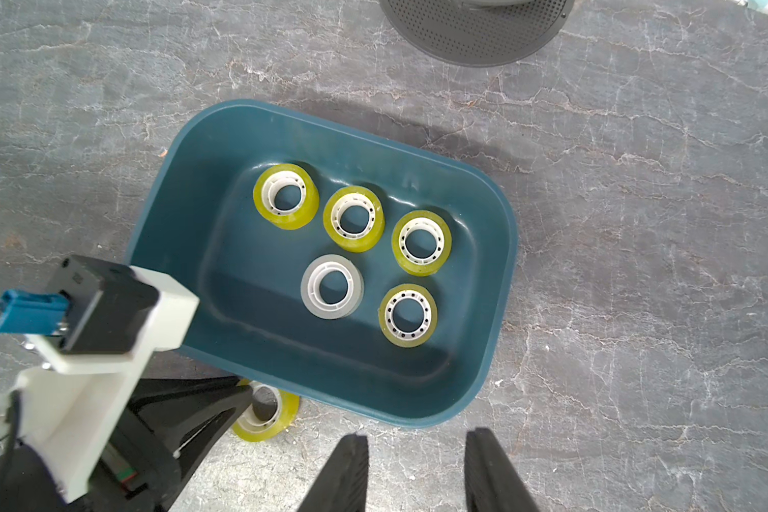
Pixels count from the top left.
**Question:** Turn this picture upside down. Is the yellow roll at (419, 220) then on the left or right of the tape roll at (279, 176)?
1) left
2) right
**Answer:** 1

**Question:** Pick the item nearer the photo's right edge: the yellow roll at (419, 220) or the tape roll at (279, 176)?
1) the tape roll
2) the yellow roll
**Answer:** 2

